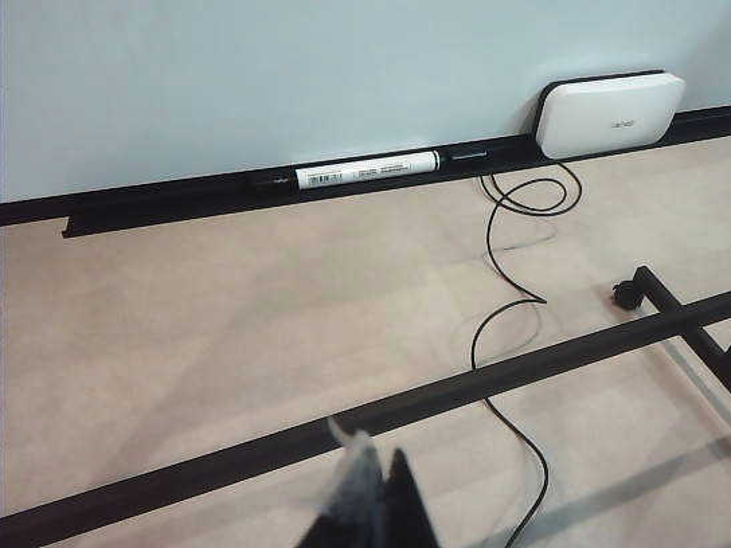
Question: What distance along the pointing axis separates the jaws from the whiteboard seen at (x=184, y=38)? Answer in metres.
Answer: About 0.29 m along the axis.

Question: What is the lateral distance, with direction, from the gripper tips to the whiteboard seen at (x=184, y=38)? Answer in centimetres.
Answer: Probably 14 cm to the left.

